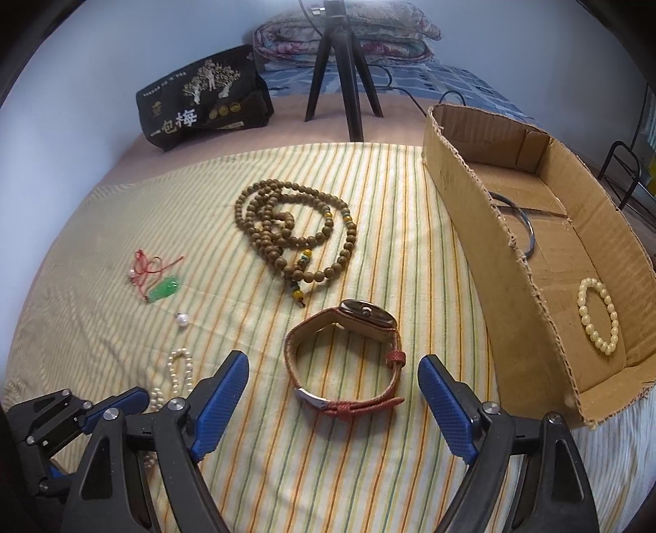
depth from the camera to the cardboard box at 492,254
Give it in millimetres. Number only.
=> 107
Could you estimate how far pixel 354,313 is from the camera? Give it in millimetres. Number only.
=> 122
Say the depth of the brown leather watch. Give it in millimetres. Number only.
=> 120
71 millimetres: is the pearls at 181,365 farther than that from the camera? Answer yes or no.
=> Yes
